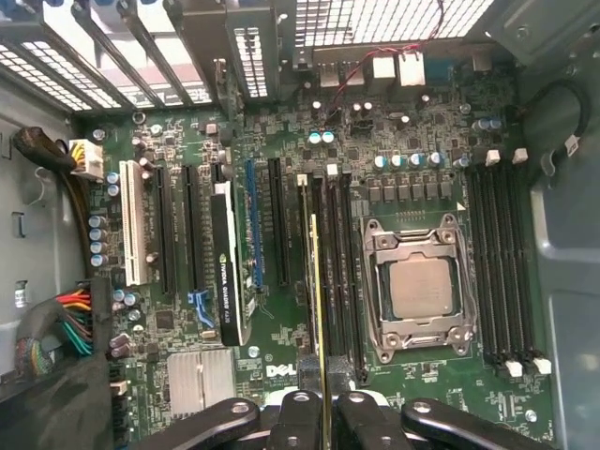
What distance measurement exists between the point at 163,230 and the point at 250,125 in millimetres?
98

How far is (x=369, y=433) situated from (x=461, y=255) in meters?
0.201

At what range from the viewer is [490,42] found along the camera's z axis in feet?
0.810

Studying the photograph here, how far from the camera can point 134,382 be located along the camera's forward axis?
261 mm

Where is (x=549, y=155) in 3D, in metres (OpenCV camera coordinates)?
(0.173, -0.052, 0.252)

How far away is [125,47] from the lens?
188 mm

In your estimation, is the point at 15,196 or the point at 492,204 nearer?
the point at 15,196

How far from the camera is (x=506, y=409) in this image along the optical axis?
0.872 ft

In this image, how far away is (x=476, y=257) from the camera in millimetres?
270

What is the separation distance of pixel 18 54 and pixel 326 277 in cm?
21.6

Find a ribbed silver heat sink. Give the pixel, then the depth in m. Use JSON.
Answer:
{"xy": [199, 380], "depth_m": 0.252}

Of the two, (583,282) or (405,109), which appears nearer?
(583,282)

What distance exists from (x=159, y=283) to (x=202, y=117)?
0.124 metres

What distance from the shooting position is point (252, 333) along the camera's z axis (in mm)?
265

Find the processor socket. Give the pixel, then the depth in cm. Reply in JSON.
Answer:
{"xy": [419, 286], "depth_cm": 26.1}

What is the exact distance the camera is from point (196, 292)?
25.4 cm

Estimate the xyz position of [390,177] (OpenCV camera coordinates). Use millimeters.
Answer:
(67, -39, 272)

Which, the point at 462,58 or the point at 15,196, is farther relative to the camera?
the point at 462,58

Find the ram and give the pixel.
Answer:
[316, 300]

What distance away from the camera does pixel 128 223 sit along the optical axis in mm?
252

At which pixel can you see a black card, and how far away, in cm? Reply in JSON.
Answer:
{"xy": [226, 267], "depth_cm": 19.7}
